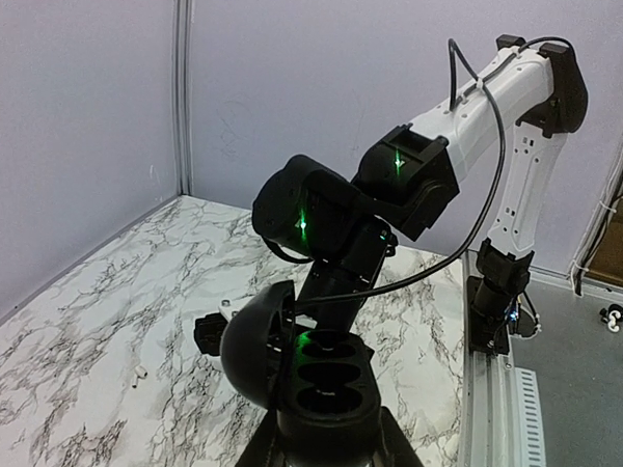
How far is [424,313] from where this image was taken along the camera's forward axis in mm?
546

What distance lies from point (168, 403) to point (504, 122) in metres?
0.49

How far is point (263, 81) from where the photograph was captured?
2.409ft

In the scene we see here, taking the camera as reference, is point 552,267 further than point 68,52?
Yes

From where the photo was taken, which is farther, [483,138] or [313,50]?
[313,50]

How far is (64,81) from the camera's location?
491 mm

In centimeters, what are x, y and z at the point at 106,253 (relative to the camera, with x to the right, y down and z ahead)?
(-41.5, 3.9, 62.6)

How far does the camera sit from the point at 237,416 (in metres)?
0.37

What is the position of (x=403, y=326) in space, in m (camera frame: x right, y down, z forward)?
(0.143, 0.145, 0.520)

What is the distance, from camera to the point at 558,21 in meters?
0.46

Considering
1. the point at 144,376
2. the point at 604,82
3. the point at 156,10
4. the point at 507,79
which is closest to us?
the point at 507,79

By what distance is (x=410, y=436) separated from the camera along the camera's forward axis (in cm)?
35.4

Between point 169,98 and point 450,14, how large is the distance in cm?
66.5

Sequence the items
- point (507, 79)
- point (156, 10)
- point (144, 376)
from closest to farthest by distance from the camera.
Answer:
1. point (507, 79)
2. point (144, 376)
3. point (156, 10)

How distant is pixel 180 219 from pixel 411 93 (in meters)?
0.57

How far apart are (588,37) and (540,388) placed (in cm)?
63.6

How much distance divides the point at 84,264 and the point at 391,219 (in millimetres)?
605

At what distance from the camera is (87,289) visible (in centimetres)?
53.2

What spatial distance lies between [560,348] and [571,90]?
1.416 feet

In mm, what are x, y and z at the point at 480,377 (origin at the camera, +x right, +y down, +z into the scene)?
(242, 207, 435)

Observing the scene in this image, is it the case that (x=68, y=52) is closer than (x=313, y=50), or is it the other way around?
(x=68, y=52)

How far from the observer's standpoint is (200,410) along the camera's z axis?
0.37m

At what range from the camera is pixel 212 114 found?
32.02 inches
